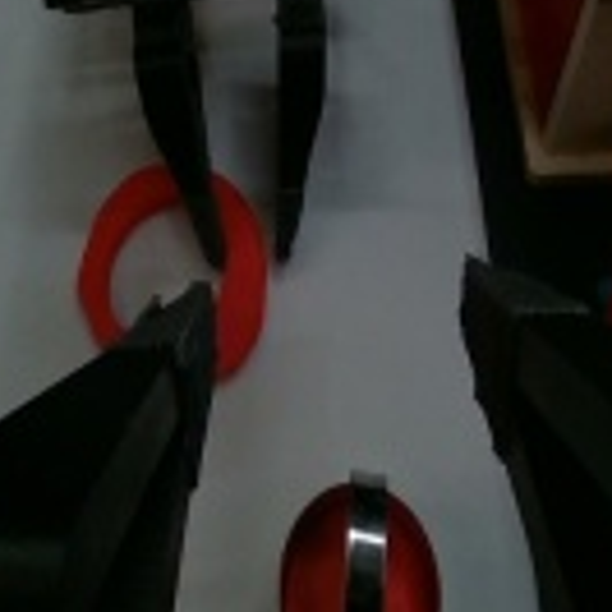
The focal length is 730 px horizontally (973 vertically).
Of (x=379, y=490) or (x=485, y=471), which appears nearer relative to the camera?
(x=379, y=490)

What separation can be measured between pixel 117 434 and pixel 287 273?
0.795ft

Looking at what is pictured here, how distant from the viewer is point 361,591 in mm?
225

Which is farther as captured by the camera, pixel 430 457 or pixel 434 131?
pixel 434 131

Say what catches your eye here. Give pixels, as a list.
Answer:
- ring [177,269]

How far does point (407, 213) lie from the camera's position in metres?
0.34

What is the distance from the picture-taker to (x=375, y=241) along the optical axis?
0.34 meters

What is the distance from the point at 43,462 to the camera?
8.5cm

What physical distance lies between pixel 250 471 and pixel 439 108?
0.557 feet

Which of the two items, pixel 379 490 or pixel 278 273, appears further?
pixel 278 273

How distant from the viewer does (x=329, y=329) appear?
0.32 metres

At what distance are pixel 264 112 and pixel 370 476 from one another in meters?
0.18

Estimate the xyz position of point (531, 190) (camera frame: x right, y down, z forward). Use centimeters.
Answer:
(10.8, -4.1, 34.4)

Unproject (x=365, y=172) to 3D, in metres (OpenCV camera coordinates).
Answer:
(0.029, -0.049, 0.352)

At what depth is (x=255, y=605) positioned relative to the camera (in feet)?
0.91

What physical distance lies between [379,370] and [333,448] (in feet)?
0.11

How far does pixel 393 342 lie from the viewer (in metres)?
0.32

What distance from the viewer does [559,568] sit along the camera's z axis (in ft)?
0.37
